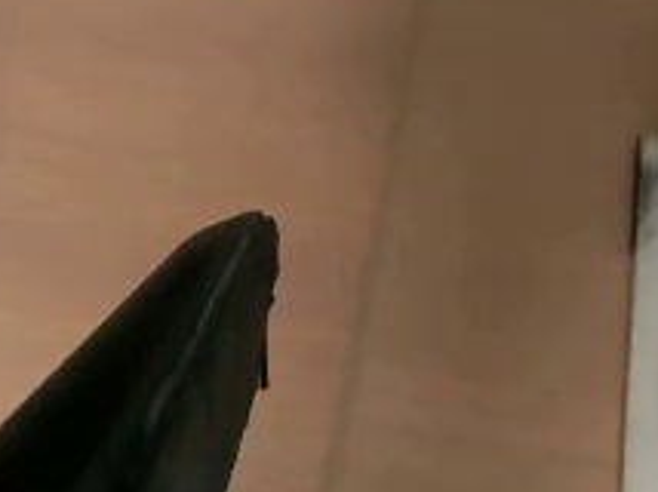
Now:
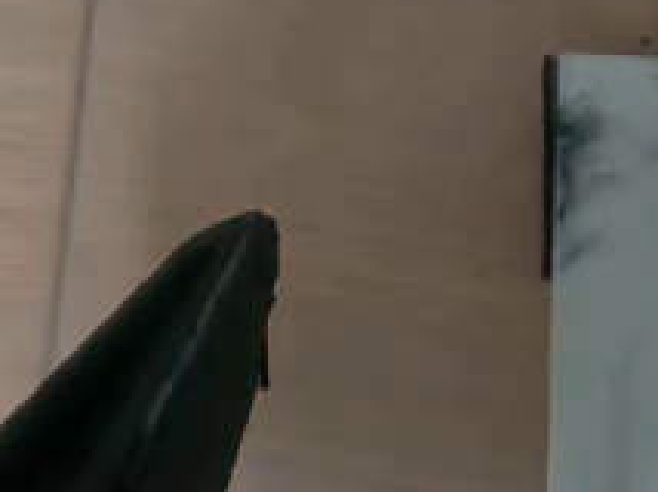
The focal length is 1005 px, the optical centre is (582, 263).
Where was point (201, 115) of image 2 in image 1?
[437, 173]
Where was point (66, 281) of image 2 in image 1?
[356, 260]
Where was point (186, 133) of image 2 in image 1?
[428, 182]
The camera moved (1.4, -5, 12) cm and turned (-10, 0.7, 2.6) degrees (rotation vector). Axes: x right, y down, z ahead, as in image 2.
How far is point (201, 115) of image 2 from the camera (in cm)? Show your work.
Same point in image 1: (437, 173)
Lens distortion: small
Without the rotation = (437, 173) rotated by (10, -0.7, -2.6) degrees = (412, -1)
Shift in x = 412 - 201 = 211 px
Pixels from centre = 412 - 582 = -170 px
Depth = (focal length * move right - pixels from centre * move ahead) / shift = (1005 * 1.4 - (-170) * 12) / 211 = (1407 - (-2040)) / 211 = 3447 / 211 = 16.3 cm
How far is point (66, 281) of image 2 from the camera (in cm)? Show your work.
Same point in image 1: (356, 260)
Lens distortion: small
Without the rotation = (356, 260) rotated by (10, -0.7, -2.6) degrees = (336, 93)
Shift in x = 336 - 66 = 270 px
Pixels from centre = 336 - 582 = -246 px
Depth = (focal length * move right - pixels from centre * move ahead) / shift = (1005 * 1.4 - (-246) * 12) / 270 = (1407 - (-2952)) / 270 = 4359 / 270 = 16.1 cm
